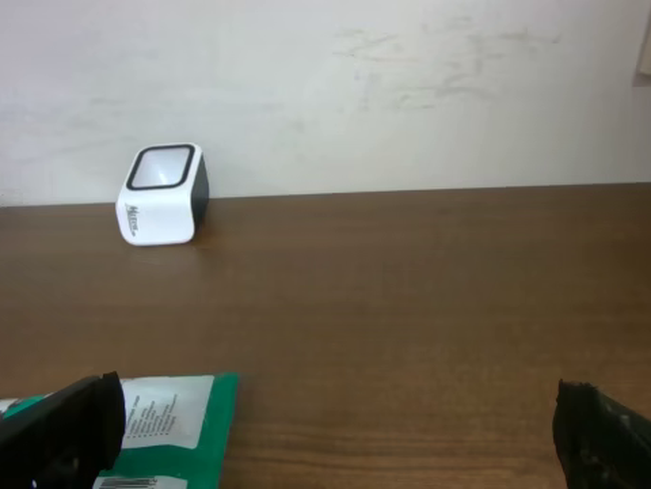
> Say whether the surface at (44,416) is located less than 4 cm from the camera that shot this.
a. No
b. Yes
a
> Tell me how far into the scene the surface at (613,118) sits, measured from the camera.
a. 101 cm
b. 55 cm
b
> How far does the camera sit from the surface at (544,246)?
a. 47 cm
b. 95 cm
a
